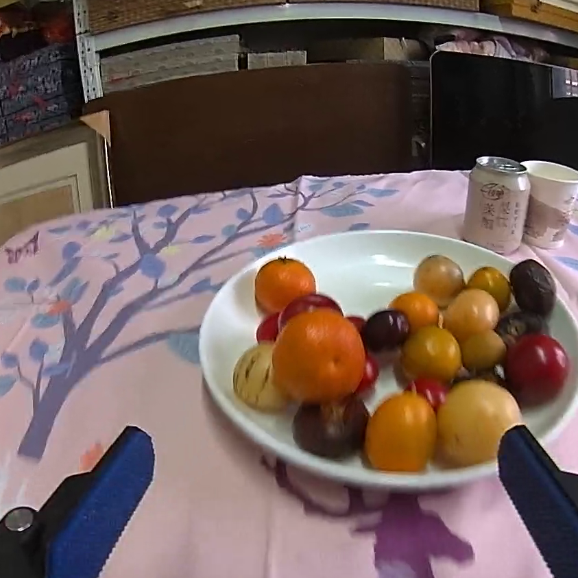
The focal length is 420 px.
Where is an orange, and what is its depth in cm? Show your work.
Position in the image: (317, 349)
Endpoints: (319, 308), (319, 402)
Size in the image = 402 - 308 = 94 px
Actual size ≈ 4.7 cm
Depth = focal length × actual size / size in the image = 420 × 4.7 / 94 = 21.0 cm
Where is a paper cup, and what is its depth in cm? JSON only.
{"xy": [554, 185], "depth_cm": 37.3}
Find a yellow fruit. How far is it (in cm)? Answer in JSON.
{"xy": [477, 411], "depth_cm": 18.1}
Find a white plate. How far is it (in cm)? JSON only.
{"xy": [363, 269], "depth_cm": 36.7}
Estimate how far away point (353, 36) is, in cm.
104.5
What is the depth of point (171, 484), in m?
0.211
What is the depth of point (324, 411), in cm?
21.4
